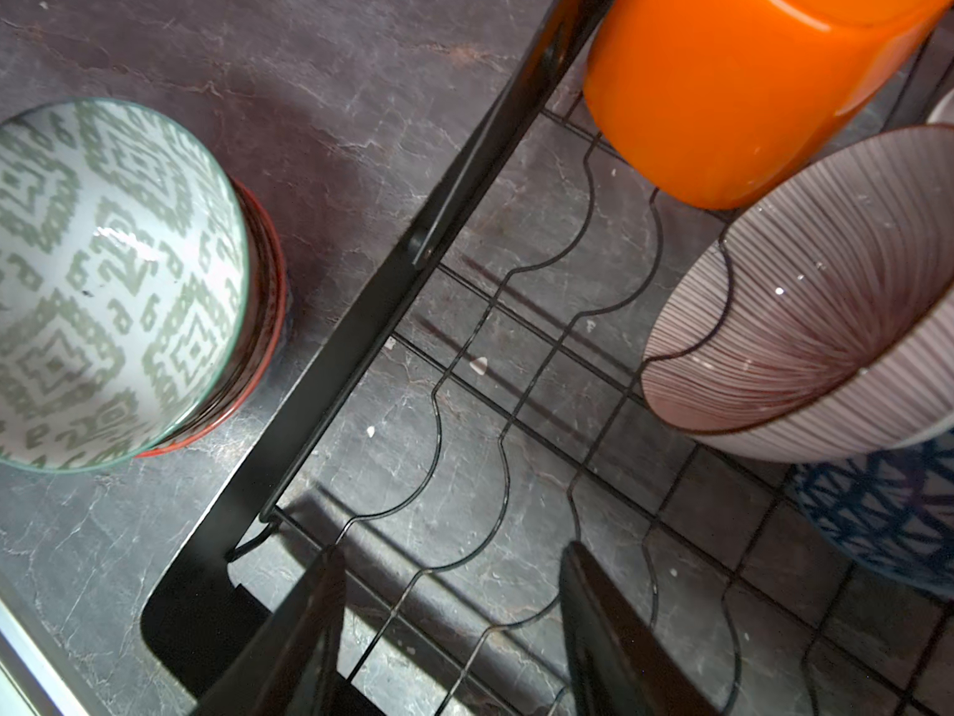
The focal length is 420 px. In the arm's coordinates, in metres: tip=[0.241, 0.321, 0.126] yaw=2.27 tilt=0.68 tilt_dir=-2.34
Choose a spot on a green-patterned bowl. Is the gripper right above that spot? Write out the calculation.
Green-patterned bowl: pixel (74, 293)
Where the gripper would land: (468, 500)
Gap right in the image ~ -0.165 m
Gap up in the image ~ 0.082 m
Image right, in the arm's axes = (cos(yaw), sin(yaw)) = (cos(2.27), sin(2.27)) = (-0.644, 0.765)
Image up, in the arm's axes = (-sin(yaw), cos(yaw)) = (-0.765, -0.644)
Move = gap right * image right + gap up * image up = -0.165 * (-0.644, 0.765) + 0.082 * (-0.765, -0.644) = (0.044, -0.179) m
Target = tip + move = (0.241, 0.321) + (0.044, -0.179) = (0.285, 0.142) m
Distance to move = sqrt(0.044**2 + (-0.179)**2) = 0.184 m
Lined up (within 0.02 m)? 0.184 >= 0.02, so no
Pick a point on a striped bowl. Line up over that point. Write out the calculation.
Striped bowl: pixel (868, 327)
Where the gripper would land: (468, 500)
Gap right in the image ~ 0.149 m
Gap up in the image ~ 0.065 m
Image right, in the arm's axes = (cos(yaw), sin(yaw)) = (cos(2.27), sin(2.27)) = (-0.644, 0.765)
Image up, in the arm's axes = (-sin(yaw), cos(yaw)) = (-0.765, -0.644)
Move = gap right * image right + gap up * image up = 0.149 * (-0.644, 0.765) + 0.065 * (-0.765, -0.644) = (-0.146, 0.072) m
Target = tip + move = (0.241, 0.321) + (-0.146, 0.072) = (0.095, 0.393) m
Distance to move = sqrt((-0.146)**2 + 0.072**2) = 0.163 m
Lined up already (within 0.02 m)? 0.163 >= 0.02, so no
